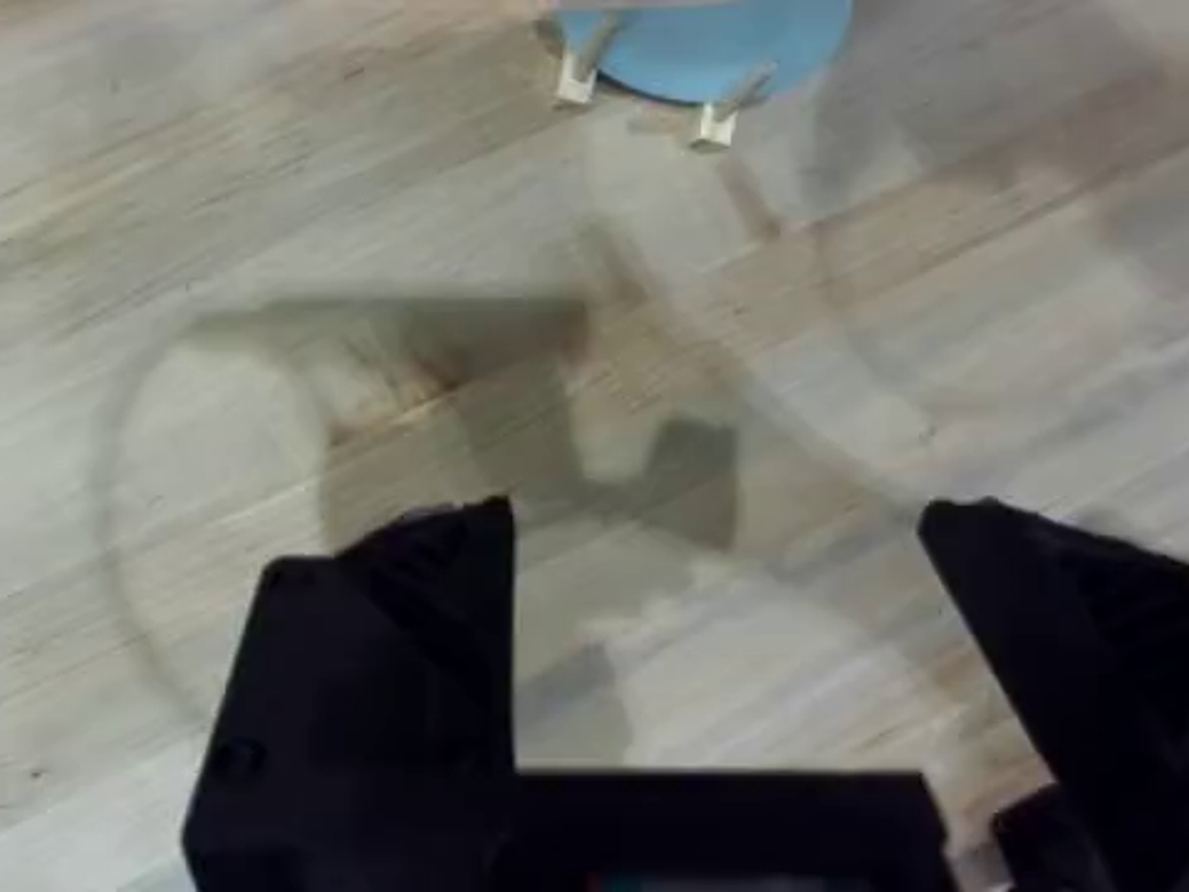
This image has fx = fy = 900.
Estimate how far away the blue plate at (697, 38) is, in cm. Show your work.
Real span: about 10.0 cm
Edges: (602, 62), (841, 40)
Span in pixels = sqrt((841 - 602)^2 + (62 - 40)^2) = 240 px
Depth = focal length * real span / span in pixels = 900 * 10.0 / 240 = 37.5 cm
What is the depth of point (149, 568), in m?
0.400
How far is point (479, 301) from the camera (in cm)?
41.6
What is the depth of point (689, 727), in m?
0.443
